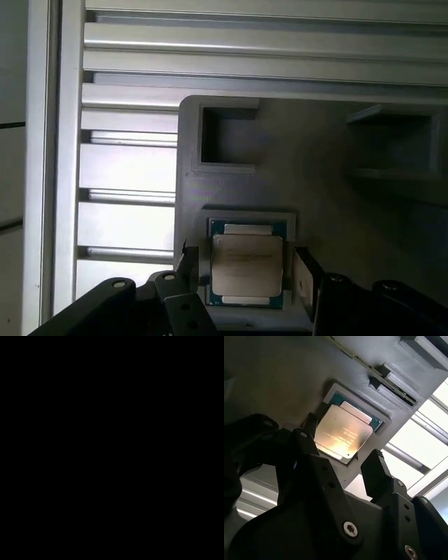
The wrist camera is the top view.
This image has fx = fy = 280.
> Find the depth of the grey fixture plate at (x=311, y=163).
17.6 cm
> Estimate how far the cpu at (x=247, y=272) lies from the grey fixture plate at (x=311, y=163) in the physical scene.
7.8 cm
> Report the depth value at the cpu at (x=247, y=272).
16.4 cm
> Camera-to-spot at pixel (x=302, y=162) range?
17.6 cm
> does the spot at pixel (x=319, y=24) exceed 30 cm in distance from the camera
no
> What distance is there between the spot at pixel (x=418, y=44) and the spot at pixel (x=319, y=24)?
6.6 cm
> Please report the distance between the lens and the spot at pixel (x=203, y=247).
16.8 cm
> Tell me how far into the scene the spot at pixel (x=418, y=44) sits, measured from the camera.
17.9 cm
